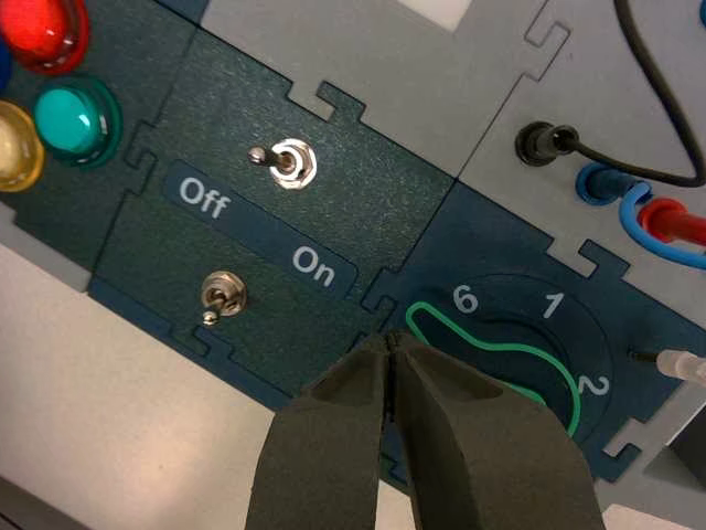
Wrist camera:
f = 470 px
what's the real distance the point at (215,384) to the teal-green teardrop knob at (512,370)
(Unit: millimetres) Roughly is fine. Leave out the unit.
196

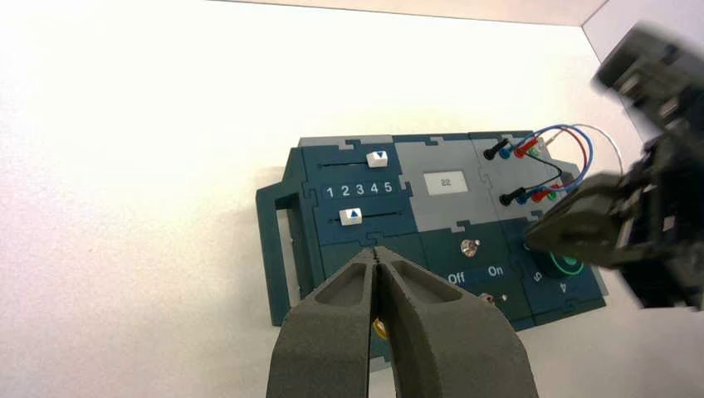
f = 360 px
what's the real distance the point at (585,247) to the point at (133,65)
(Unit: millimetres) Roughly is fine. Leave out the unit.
499

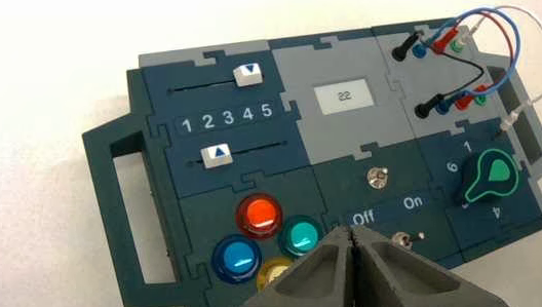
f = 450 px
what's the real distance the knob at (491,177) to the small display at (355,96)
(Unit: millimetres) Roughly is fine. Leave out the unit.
131

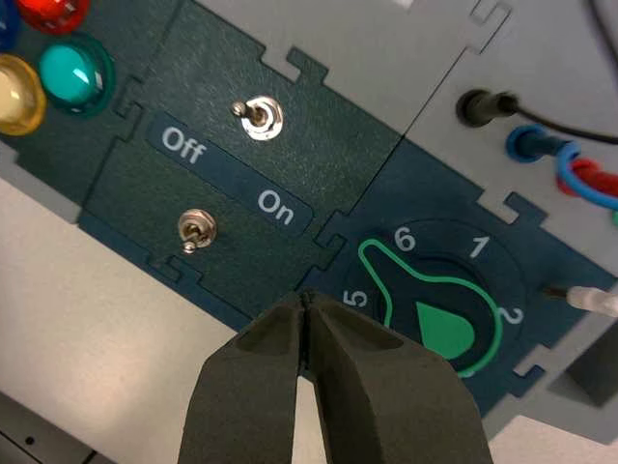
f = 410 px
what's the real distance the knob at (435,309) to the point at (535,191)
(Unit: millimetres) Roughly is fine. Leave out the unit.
59

